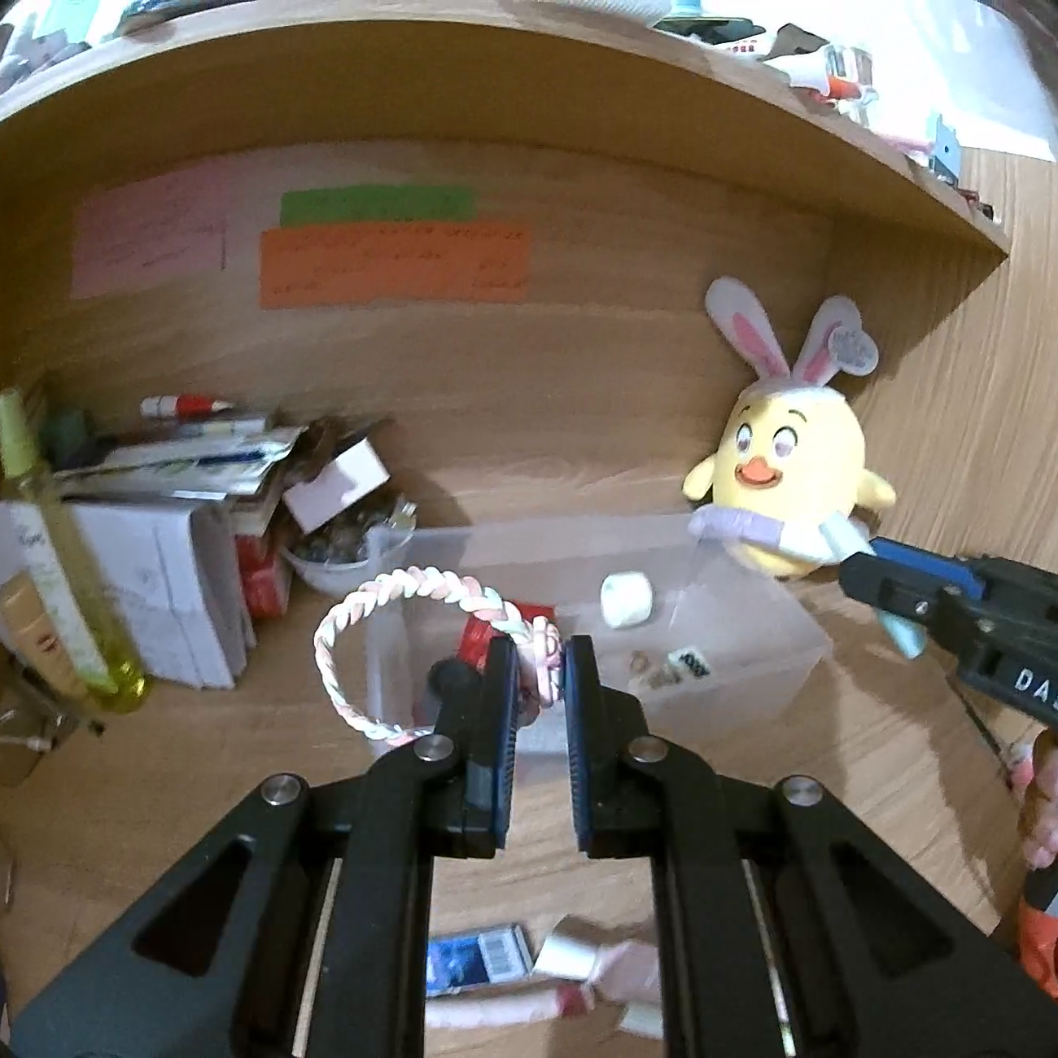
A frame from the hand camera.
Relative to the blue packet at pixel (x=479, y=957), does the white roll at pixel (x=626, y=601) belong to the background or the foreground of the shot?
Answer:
The background.
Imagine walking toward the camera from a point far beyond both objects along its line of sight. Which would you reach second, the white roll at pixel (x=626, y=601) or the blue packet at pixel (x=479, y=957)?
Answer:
The blue packet.
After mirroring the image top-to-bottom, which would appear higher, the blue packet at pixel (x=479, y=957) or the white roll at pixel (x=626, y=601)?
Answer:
The blue packet.
